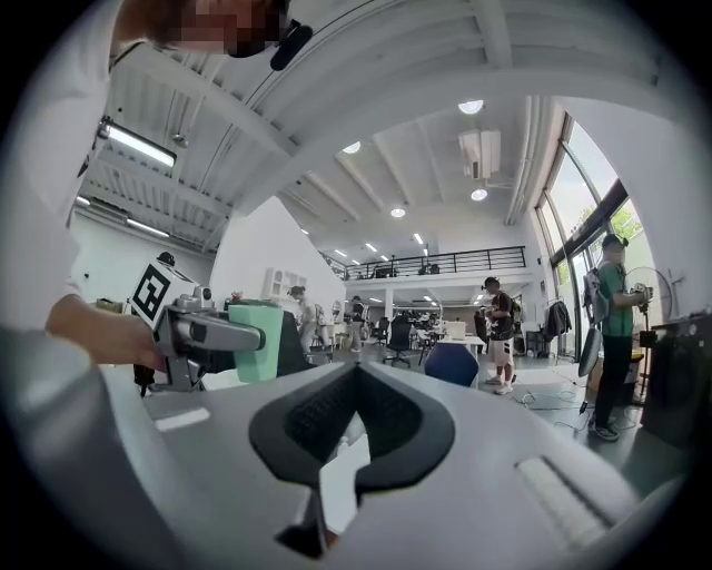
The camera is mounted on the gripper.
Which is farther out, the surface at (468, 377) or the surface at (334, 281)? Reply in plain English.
I'd go with the surface at (334, 281).

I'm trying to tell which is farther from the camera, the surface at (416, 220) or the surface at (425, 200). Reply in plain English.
The more distant is the surface at (416, 220).

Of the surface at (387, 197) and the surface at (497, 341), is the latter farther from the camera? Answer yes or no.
No.

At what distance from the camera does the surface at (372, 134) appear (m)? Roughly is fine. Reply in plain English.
Somewhere near 1.1 m.

